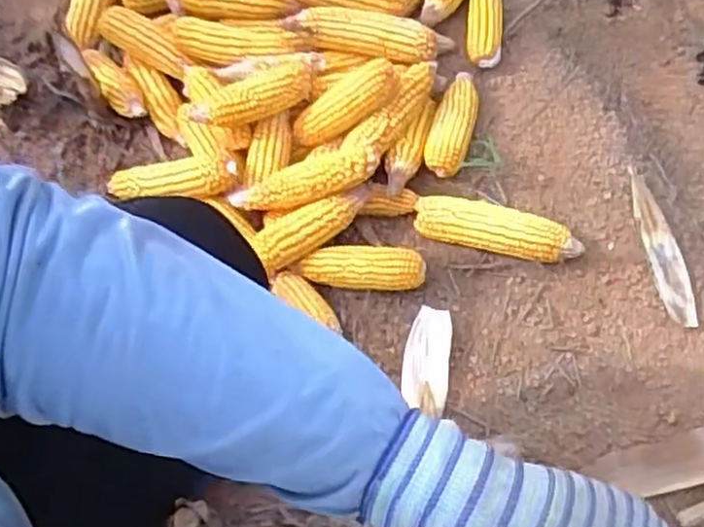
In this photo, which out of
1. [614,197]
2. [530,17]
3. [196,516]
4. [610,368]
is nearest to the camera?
[196,516]

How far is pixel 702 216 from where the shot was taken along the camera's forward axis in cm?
87.6

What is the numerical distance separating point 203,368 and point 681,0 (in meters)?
1.02

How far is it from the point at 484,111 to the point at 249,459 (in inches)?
28.57

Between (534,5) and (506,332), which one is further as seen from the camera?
(534,5)

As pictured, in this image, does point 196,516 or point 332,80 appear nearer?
point 196,516

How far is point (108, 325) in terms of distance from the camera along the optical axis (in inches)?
12.17

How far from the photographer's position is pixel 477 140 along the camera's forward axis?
0.90 metres

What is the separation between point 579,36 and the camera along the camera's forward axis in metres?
0.99

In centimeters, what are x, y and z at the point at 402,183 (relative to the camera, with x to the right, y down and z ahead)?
(6.2, -9.9, 88.7)

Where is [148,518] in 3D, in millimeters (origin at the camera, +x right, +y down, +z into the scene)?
(-203, 254, 720)

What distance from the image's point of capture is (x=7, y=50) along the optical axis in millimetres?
943

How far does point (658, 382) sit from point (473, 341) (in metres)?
0.21

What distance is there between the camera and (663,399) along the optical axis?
30.86 inches

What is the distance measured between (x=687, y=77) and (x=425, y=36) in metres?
0.39

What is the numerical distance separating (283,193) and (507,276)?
28.2 cm

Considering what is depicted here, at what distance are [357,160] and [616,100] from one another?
0.38m

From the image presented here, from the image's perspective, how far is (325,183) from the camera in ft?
2.68

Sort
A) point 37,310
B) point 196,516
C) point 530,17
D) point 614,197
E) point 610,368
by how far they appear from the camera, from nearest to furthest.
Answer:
point 37,310 → point 196,516 → point 610,368 → point 614,197 → point 530,17

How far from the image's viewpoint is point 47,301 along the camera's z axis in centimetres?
30.7

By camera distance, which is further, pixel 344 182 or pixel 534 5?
pixel 534 5

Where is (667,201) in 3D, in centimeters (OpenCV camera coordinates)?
(38.8, -7.6, 87.4)

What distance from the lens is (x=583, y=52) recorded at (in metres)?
0.98
